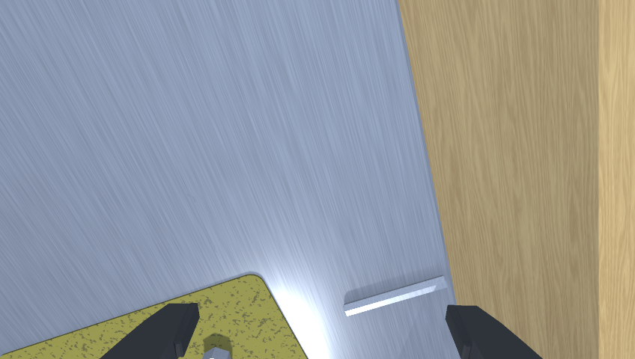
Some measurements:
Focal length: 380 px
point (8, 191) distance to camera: 24 cm
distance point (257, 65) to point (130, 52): 7 cm
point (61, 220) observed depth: 24 cm
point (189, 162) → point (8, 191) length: 12 cm
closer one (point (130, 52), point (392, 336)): Point (130, 52)
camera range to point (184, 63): 20 cm
